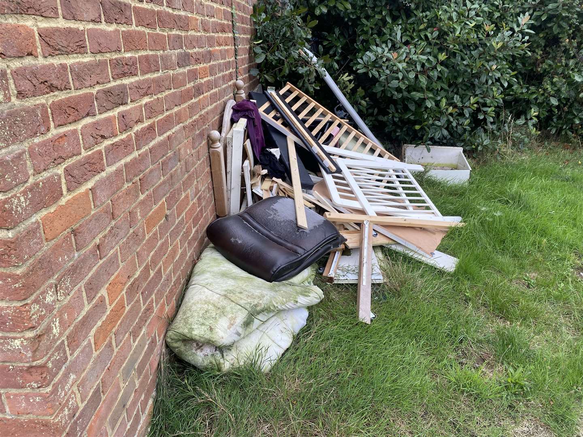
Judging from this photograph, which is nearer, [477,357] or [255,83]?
[477,357]

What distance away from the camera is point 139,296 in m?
1.70

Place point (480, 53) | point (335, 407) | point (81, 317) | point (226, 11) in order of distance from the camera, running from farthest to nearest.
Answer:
point (480, 53) > point (226, 11) > point (335, 407) > point (81, 317)

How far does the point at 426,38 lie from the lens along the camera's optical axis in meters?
4.80

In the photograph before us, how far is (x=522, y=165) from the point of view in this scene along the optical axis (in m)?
5.04

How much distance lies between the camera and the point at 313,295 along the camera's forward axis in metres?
2.42

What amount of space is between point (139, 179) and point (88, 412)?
905 millimetres

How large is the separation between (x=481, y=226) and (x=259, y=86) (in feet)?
9.27

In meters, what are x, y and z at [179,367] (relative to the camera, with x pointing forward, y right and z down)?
(2.08, -0.61, 0.81)

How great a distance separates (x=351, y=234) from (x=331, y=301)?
2.15ft

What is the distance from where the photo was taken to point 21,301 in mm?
1015

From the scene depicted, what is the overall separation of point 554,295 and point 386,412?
6.13 feet

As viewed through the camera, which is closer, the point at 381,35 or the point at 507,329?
the point at 507,329

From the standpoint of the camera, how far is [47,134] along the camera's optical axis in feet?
3.52

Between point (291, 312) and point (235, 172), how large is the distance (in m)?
1.23

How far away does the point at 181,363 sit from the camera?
2105 millimetres

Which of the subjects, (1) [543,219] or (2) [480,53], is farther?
(2) [480,53]

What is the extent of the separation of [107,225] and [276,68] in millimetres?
3460

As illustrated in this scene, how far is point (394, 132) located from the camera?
17.3 feet

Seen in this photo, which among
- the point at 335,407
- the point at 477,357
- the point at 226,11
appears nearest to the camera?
the point at 335,407

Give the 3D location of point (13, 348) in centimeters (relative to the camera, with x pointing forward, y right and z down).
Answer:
(105, -77, 36)

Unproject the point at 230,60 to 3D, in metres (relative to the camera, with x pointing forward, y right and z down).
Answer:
(3.33, -0.53, -1.38)

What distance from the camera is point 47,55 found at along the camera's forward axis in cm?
107
